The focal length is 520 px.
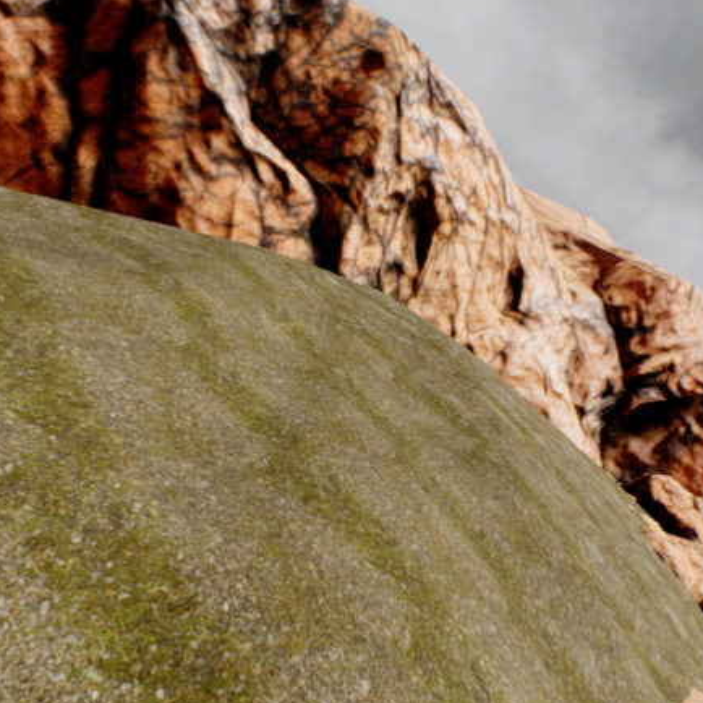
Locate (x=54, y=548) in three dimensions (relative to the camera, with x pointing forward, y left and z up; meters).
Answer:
(4.39, 2.51, -1.69)

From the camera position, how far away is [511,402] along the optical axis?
56.2 feet

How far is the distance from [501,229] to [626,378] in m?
14.9

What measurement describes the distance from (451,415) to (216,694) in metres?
10.3

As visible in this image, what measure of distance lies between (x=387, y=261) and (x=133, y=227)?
11053 millimetres

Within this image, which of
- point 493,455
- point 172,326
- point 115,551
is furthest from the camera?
point 493,455

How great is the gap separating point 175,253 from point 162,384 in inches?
271

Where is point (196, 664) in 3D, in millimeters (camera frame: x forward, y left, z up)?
(3857, 1204, -2459)

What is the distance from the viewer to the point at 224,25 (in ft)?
72.5

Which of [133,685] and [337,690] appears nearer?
[133,685]

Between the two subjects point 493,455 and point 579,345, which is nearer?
point 493,455

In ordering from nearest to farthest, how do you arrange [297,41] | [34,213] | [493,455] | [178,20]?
[493,455], [34,213], [178,20], [297,41]

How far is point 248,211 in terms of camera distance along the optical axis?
20336mm

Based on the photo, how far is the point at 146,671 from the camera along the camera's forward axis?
12.1 ft

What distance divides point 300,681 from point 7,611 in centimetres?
224

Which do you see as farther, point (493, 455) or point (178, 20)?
point (178, 20)

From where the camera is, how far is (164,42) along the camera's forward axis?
20.0 meters

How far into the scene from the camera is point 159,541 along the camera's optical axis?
496cm

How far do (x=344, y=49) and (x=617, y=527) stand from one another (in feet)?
69.7

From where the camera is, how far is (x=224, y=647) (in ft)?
13.4

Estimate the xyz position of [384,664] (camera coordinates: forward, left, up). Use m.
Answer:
(4.57, -0.32, -2.98)

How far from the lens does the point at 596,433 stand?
108 ft

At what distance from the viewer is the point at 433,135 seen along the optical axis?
23.6 metres
